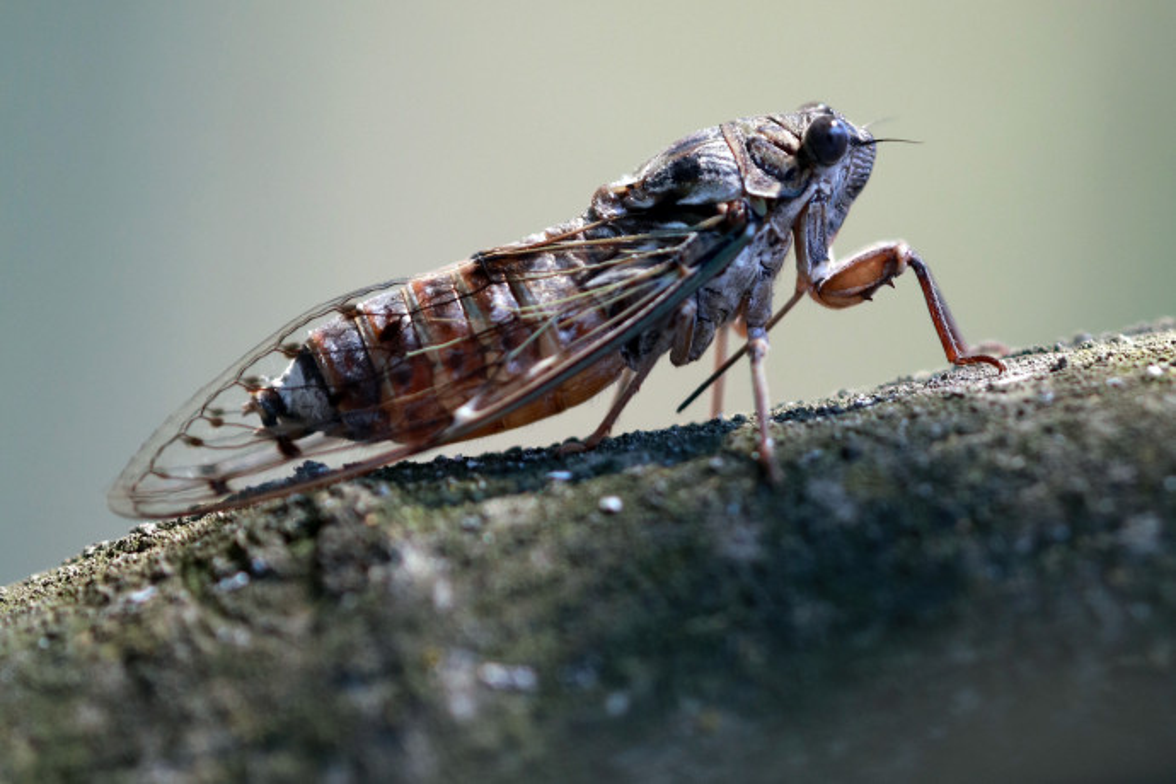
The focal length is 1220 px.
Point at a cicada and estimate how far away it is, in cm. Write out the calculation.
Position in the image: (539, 322)
Endpoints: (109, 493), (866, 179)
Span in the image = √((866 − 109)² + (493 − 179)²) = 820 px
Real span ≈ 3.5 cm
Distance from the camera = focal length × real span / span in the image = 1220 × 3.5 / 820 = 5.2 cm
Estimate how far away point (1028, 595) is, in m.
0.04
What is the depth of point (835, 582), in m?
0.04
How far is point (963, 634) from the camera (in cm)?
3.8
